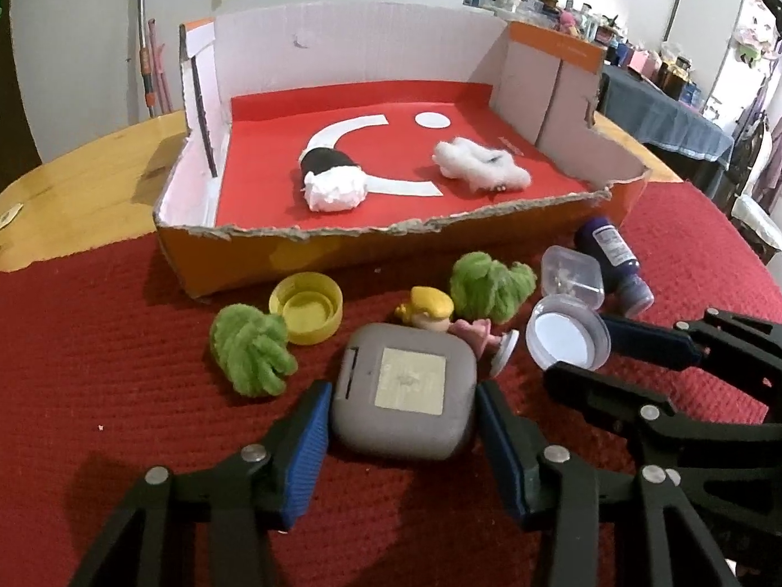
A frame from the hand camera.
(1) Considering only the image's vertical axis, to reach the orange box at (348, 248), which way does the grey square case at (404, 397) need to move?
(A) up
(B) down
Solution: A
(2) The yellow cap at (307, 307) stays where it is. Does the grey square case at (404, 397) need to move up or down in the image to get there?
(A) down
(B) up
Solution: B
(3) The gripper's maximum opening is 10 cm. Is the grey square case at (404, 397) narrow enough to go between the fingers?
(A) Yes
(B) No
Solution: A
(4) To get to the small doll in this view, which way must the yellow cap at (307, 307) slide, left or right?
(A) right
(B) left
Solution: A
